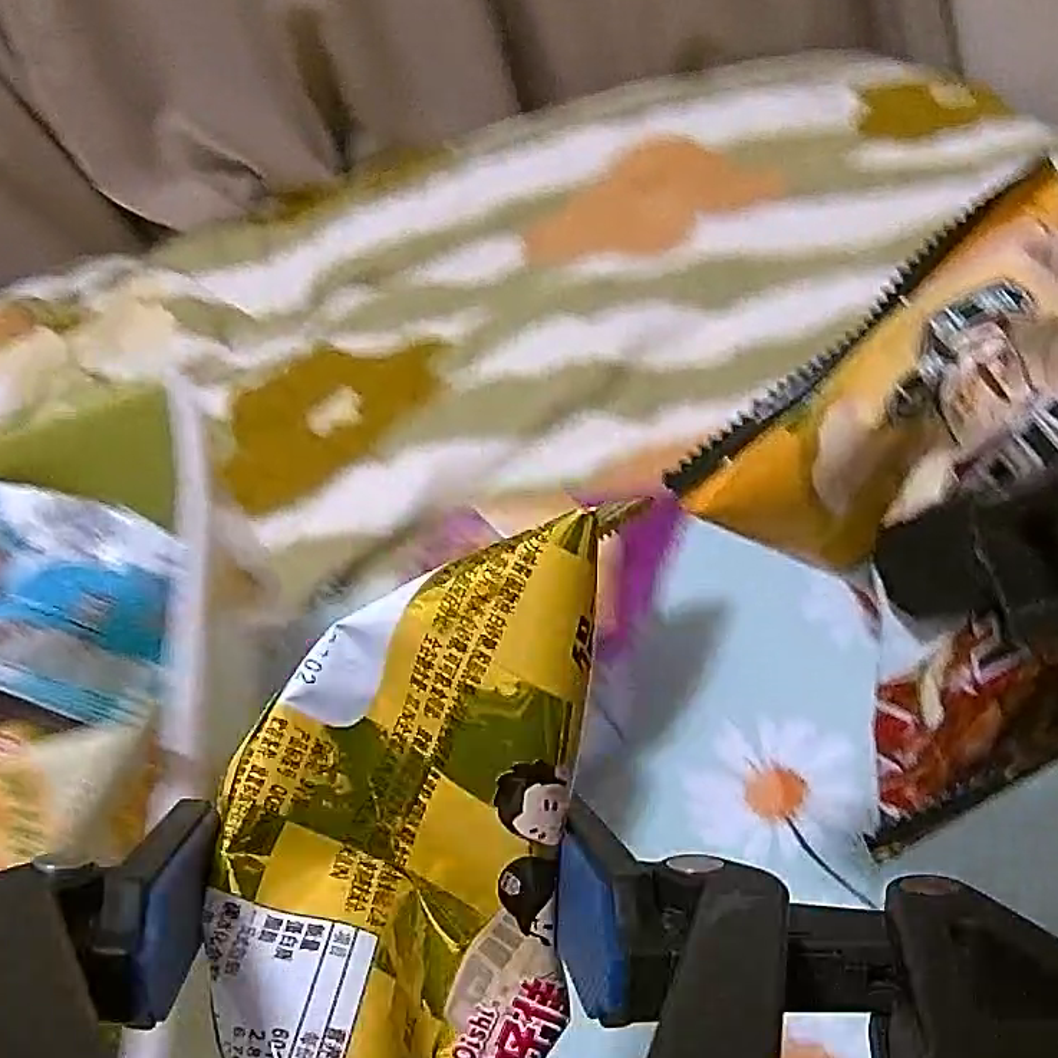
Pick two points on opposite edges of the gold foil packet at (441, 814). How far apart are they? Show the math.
Real span ≈ 4.3 cm
Opposite edges: (219, 798), (563, 823)
Span in pixels = √((563 - 219)² + (823 - 798)²) = 345 px
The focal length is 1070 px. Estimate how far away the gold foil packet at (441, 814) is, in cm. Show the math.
Depth = focal length × real span / span in pixels = 1070 × 4.3 / 345 = 13.3 cm
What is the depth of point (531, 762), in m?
0.13
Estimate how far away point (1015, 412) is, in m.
0.16
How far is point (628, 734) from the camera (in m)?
0.36
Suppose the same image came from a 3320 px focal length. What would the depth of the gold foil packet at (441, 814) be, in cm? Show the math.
Depth = focal length × real span / span in pixels = 3320 × 4.3 / 345 = 41.4 cm
